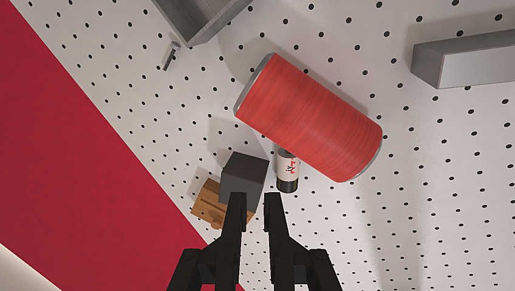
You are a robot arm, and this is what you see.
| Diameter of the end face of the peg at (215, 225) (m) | 0.015 meters |
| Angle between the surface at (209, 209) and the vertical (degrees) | 89 deg |
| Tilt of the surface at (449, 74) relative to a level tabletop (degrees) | 0 deg |
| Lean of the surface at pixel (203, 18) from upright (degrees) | 90 deg |
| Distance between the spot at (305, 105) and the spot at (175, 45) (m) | 0.148 meters |
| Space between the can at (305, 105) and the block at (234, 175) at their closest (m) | 0.048 meters |
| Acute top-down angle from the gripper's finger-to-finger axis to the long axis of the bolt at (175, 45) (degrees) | 54 deg |
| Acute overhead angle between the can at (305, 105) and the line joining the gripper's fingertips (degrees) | 31 deg |
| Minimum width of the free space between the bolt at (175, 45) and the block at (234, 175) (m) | 0.119 meters |
